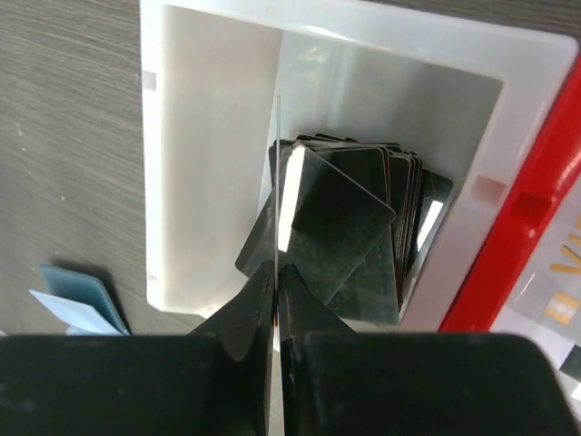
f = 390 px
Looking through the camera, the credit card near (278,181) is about 181 millimetres away.
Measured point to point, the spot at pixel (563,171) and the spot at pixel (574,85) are 18 millimetres apart.
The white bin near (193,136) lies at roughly 156 millimetres from the camera.
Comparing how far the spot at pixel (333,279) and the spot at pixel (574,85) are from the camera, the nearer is the spot at pixel (574,85).
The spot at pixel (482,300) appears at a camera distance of 106 millimetres.
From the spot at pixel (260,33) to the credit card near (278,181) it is 64 millimetres.
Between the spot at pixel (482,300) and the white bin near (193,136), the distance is 117 millimetres.
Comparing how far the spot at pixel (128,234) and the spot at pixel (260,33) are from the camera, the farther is the spot at pixel (128,234).
